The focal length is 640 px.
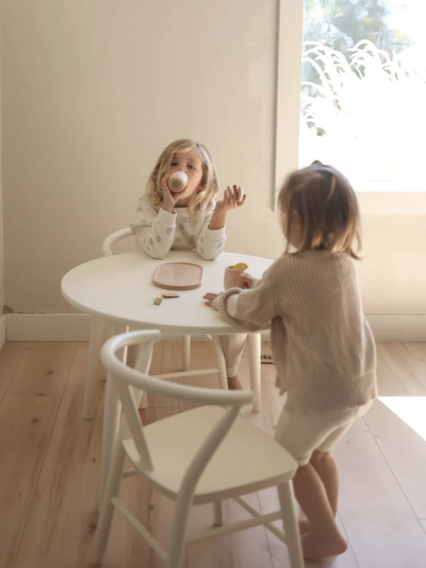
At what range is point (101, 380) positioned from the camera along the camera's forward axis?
8.66 ft

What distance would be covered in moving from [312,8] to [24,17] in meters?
1.23

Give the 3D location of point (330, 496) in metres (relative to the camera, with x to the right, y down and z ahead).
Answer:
(0.30, 0.54, 1.62)

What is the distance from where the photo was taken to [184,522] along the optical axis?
1202 mm

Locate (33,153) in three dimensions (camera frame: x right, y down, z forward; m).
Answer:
(-0.78, -0.57, 2.80)

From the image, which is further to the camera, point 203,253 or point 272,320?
point 203,253

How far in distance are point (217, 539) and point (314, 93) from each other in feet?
6.64

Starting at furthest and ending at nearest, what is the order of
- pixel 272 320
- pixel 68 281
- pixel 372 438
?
pixel 372 438 → pixel 68 281 → pixel 272 320

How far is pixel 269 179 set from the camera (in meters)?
2.88

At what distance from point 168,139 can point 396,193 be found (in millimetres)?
1064

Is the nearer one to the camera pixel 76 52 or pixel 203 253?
pixel 203 253

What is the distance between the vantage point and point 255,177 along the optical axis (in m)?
2.87

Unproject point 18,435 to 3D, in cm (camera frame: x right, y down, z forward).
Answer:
(-65, 51, 216)

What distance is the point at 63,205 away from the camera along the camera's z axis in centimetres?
287

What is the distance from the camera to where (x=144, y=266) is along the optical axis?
202 centimetres

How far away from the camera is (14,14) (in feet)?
8.70

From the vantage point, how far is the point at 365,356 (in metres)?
1.45

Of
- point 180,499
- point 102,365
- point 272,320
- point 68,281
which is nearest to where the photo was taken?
point 180,499

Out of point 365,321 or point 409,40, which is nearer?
point 365,321

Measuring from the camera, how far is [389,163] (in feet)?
9.97

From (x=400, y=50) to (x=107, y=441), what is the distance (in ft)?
7.31

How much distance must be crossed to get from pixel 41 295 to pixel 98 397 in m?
0.74

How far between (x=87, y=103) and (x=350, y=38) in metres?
1.21
